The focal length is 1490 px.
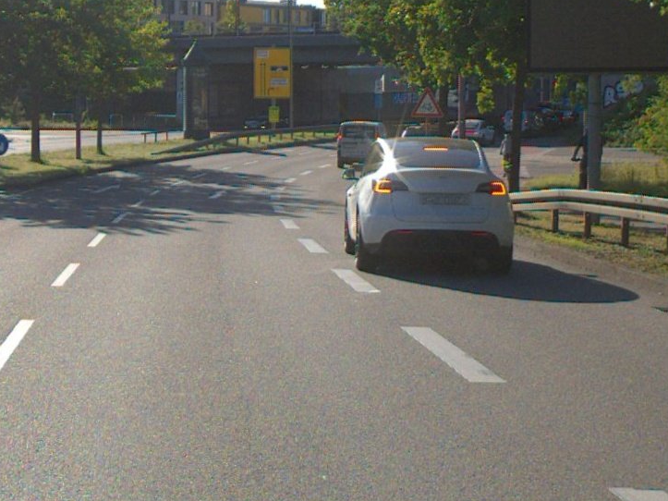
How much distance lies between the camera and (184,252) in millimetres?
21247

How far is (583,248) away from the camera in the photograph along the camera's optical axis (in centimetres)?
2174

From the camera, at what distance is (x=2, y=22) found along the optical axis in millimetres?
38997

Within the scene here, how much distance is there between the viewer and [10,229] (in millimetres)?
24851

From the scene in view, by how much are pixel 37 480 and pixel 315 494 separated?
1.27 meters

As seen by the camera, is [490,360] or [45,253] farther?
[45,253]

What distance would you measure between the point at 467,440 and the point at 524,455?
14.4 inches

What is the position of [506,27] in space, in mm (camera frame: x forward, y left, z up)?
(29759, -3420, 4218)

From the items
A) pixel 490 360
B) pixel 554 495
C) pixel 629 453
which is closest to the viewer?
pixel 554 495

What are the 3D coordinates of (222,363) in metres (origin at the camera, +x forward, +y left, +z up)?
(10.79, 0.81, -0.77)

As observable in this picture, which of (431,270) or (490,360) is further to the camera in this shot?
(431,270)

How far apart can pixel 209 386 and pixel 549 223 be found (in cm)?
1889

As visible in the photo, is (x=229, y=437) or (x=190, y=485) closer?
(x=190, y=485)

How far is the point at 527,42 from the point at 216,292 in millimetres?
15880

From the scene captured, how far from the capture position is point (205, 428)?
327 inches

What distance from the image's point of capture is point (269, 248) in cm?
2299

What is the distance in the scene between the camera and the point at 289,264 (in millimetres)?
19763

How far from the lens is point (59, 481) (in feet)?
22.6

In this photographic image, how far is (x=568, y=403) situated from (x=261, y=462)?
2.72 m

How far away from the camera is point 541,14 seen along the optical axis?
2598 centimetres

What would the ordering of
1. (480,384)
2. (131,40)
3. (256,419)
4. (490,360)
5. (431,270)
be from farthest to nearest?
(131,40)
(431,270)
(490,360)
(480,384)
(256,419)

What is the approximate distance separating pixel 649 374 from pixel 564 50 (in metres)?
15.8

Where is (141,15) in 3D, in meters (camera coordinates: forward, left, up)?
(63.02, 8.23, 9.59)
